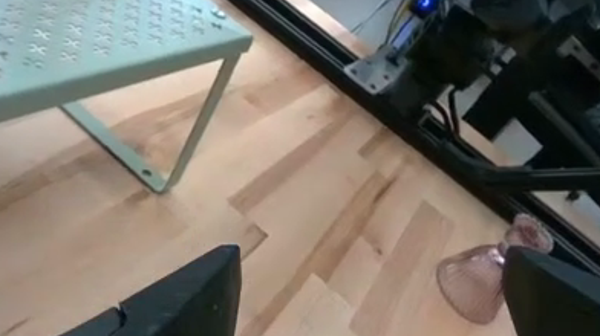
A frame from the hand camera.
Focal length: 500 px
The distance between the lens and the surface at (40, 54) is 19.9 cm.
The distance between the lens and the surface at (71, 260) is 29.5 cm.
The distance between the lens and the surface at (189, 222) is 35.7 cm.
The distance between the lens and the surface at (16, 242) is 28.8 cm.
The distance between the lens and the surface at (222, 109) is 47.4 cm.
